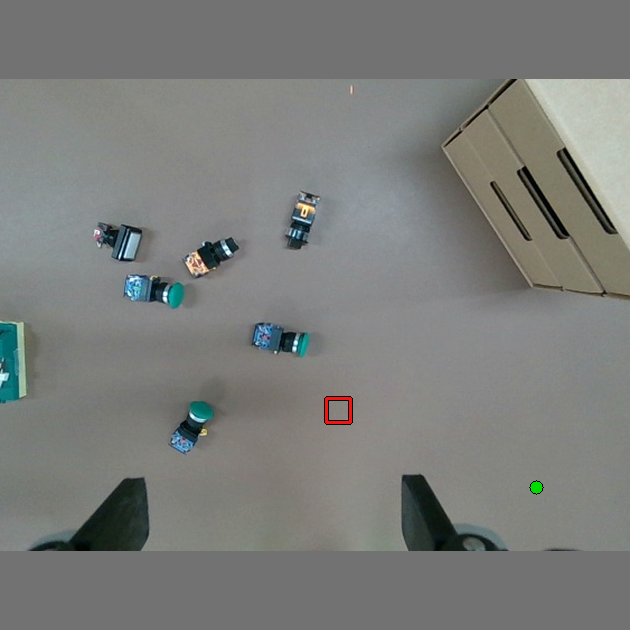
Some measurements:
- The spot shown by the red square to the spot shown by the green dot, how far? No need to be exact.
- 33 cm.
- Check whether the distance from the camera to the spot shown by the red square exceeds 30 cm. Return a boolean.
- True
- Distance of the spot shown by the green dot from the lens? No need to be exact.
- 68 cm.
